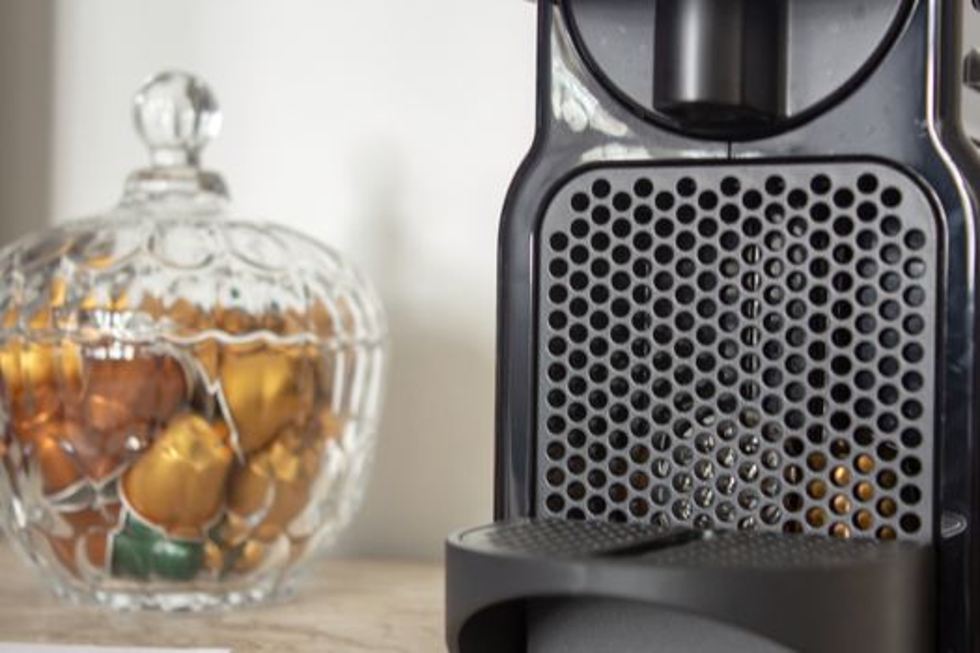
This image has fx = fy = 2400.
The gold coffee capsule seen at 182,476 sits 66.1 centimeters from the camera.
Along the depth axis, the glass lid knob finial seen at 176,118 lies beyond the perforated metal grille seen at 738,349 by 16.8 centimeters.
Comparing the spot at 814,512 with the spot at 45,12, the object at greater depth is the spot at 45,12.
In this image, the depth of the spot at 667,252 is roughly 55.0 centimeters.
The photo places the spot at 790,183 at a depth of 54.0 centimeters.
